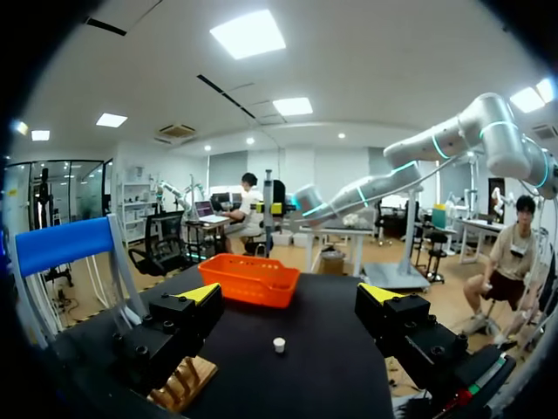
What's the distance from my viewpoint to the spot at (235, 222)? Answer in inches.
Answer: It's 99.9 inches away.
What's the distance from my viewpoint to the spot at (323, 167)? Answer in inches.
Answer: That's 200.1 inches.
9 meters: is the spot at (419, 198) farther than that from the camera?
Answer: No.
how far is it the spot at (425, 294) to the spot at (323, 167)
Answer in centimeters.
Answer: roughly 425.7 centimeters
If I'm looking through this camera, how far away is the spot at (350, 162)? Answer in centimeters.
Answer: About 491.5 centimeters from the camera.
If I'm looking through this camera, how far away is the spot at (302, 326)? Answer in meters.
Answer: I'd estimate 0.385 meters.
